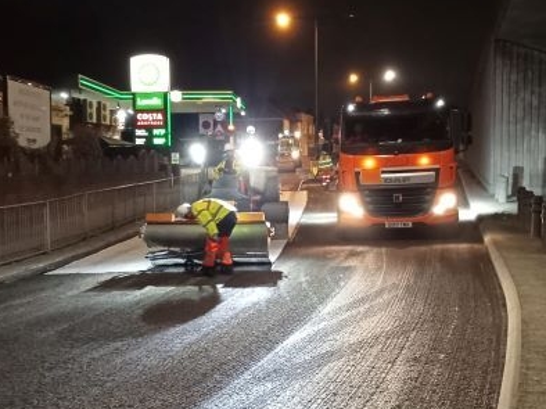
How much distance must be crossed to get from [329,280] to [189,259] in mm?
2524

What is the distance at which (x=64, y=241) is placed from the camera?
1590 cm

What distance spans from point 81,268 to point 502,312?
7.58m

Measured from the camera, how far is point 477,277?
462 inches

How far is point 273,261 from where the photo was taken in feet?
45.2

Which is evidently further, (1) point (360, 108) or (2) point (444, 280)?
(1) point (360, 108)

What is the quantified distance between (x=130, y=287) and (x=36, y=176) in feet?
35.8

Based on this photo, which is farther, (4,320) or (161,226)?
(161,226)

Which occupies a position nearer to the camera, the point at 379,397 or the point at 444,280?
the point at 379,397

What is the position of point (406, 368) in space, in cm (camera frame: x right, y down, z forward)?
(121, 147, 691)

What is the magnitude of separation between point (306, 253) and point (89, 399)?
29.2 ft

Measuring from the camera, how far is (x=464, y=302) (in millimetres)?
9860

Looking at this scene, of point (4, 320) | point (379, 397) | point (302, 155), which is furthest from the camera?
point (302, 155)

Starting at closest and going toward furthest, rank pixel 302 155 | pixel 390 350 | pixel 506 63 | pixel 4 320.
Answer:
1. pixel 390 350
2. pixel 4 320
3. pixel 506 63
4. pixel 302 155

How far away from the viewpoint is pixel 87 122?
163ft

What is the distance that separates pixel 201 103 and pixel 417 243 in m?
37.6

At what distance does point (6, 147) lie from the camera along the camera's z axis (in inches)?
948

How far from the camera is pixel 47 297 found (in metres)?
10.9

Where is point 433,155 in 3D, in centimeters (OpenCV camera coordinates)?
(333, -101, 1599)

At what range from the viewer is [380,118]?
16.5 m

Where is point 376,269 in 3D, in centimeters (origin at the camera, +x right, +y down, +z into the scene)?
(170, 108, 1269)

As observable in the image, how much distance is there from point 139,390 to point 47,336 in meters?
2.43

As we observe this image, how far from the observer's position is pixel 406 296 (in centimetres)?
1036
